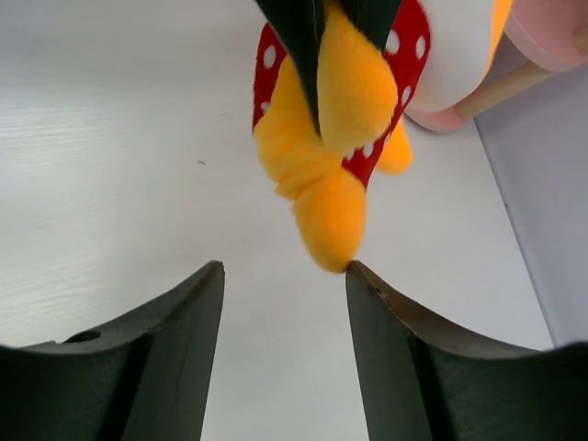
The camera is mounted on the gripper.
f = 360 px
Depth check: which is nearer the camera, point (540, 118) or point (316, 210)?
point (316, 210)

When you look at this picture and think about how far things are from the camera, which would you say is nearer, point (495, 208) or point (408, 423)?
point (408, 423)

Determine whether point (416, 175) is positioned at a distance of less than 30 cm from the camera.
No.

So how far away from us is point (482, 136) in this picture in centimeters? Leave out the unit.
62.1

Tell me how far into the scene point (262, 178) sits, measured from the camera. Measure in centimeters. Leave out the unit.
42.1

